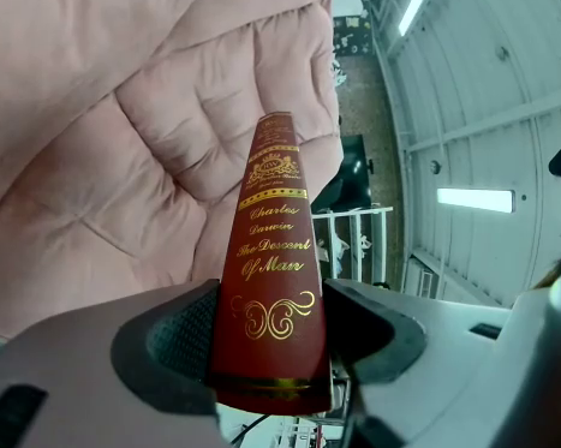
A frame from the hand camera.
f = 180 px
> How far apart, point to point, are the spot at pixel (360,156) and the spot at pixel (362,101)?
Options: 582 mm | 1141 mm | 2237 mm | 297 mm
1141 mm
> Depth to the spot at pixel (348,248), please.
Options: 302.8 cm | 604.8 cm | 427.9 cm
302.8 cm
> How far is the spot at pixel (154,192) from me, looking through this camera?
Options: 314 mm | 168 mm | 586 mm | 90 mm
314 mm
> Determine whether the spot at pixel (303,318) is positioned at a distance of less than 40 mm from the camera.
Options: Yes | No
No
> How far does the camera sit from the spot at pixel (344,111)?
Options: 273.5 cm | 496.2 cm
273.5 cm
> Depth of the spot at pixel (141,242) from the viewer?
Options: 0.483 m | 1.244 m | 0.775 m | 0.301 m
0.301 m
